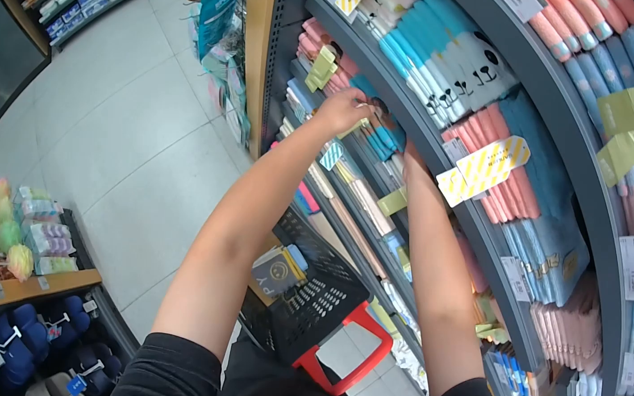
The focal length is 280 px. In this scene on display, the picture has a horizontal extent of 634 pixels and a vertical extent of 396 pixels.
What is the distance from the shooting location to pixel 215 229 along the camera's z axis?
0.897 feet

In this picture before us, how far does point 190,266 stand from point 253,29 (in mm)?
511

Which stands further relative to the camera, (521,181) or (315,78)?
(315,78)

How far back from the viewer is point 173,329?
0.632ft

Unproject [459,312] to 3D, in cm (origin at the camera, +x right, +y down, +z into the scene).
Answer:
(19.5, 15.4, 31.4)

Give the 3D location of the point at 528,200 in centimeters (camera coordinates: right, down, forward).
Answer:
(28.8, -0.4, 29.5)

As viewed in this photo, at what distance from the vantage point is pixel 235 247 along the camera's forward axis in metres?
0.28

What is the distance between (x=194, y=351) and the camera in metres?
0.18

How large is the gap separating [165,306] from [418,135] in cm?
40.3

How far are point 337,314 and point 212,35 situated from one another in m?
0.89

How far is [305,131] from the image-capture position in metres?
0.38

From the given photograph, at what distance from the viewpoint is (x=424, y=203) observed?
42.1cm

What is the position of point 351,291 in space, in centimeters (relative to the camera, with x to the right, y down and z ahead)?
(12.5, 33.8, 95.0)

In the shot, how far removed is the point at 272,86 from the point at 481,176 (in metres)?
0.65

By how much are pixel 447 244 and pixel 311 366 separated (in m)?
0.57

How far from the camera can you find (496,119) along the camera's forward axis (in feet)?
0.95

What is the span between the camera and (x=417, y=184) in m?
0.44

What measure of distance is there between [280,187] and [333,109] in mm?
167

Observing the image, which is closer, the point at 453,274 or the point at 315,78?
the point at 453,274

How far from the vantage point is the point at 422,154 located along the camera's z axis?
1.350 ft

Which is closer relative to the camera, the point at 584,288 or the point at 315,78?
the point at 584,288
